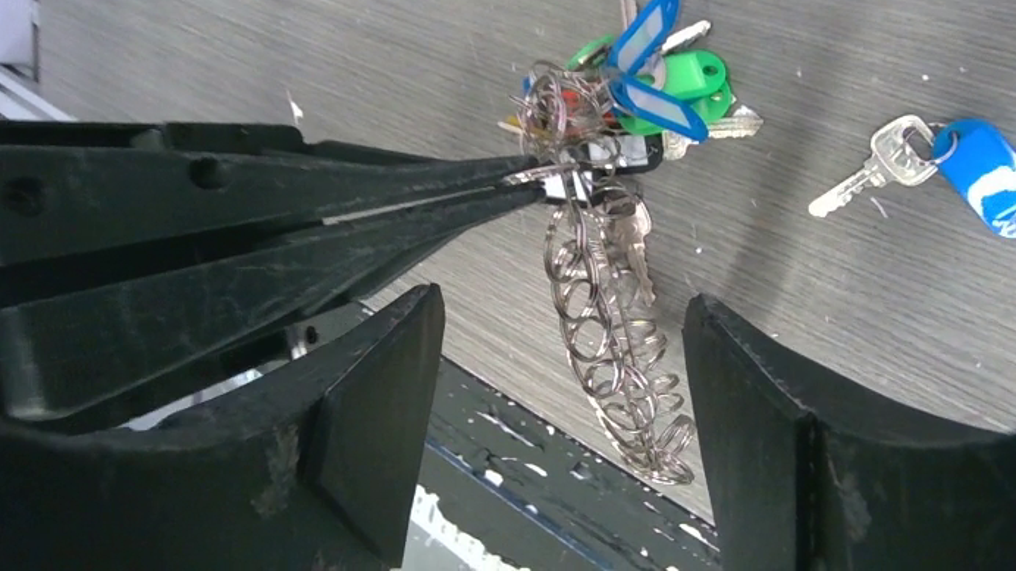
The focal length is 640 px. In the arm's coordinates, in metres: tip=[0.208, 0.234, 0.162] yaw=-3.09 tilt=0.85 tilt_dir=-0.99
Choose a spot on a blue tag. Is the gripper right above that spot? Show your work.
Blue tag: at (985, 171)
Where the gripper would land: (620, 274)
Error right in the picture ≈ 0.091 m
Error up in the picture ≈ 0.025 m
Picture right, in the arm's axes = (cos(yaw), sin(yaw)) = (cos(-3.09), sin(-3.09)) = (-0.999, -0.052)
Picture up, in the arm's axes = (-sin(yaw), cos(yaw)) = (0.052, -0.999)
Move = error right × picture right + error up × picture up = 0.091 × (-0.999, -0.052) + 0.025 × (0.052, -0.999) = (-0.090, -0.030) m
New position = tip + move = (0.208, 0.234) + (-0.090, -0.030) = (0.118, 0.204) m
Length of the move = √((-0.090)² + (-0.030)²) = 0.095 m
Lined up (within 0.02 m)? 0.095 ≥ 0.02, so no
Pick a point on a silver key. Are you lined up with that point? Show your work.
Silver key: at (894, 163)
Where the gripper would land: (620, 274)
Error right in the picture ≈ 0.061 m
Error up in the picture ≈ 0.027 m
Picture right, in the arm's axes = (cos(yaw), sin(yaw)) = (cos(-3.09), sin(-3.09)) = (-0.999, -0.052)
Picture up, in the arm's axes = (-sin(yaw), cos(yaw)) = (0.052, -0.999)
Move = error right × picture right + error up × picture up = 0.061 × (-0.999, -0.052) + 0.027 × (0.052, -0.999) = (-0.060, -0.030) m
New position = tip + move = (0.208, 0.234) + (-0.060, -0.030) = (0.148, 0.204) m
Length of the move = √((-0.060)² + (-0.030)²) = 0.067 m
Lined up (within 0.02 m)? 0.067 ≥ 0.02, so no
